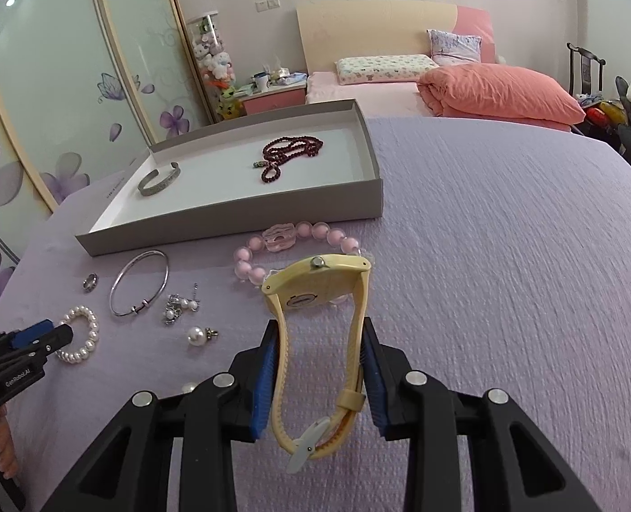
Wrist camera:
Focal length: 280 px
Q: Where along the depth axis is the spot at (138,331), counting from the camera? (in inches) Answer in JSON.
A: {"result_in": 6.8}
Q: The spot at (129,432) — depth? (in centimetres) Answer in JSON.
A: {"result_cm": 5.1}
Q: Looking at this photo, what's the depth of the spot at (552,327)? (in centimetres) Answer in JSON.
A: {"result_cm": 12.0}
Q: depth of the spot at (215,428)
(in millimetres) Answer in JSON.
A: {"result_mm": 57}
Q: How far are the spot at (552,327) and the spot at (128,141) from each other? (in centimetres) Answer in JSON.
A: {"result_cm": 169.8}
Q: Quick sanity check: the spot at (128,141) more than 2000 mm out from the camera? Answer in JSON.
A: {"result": false}
